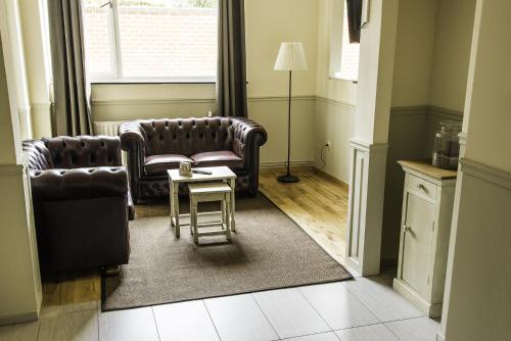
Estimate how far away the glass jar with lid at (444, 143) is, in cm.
288.7
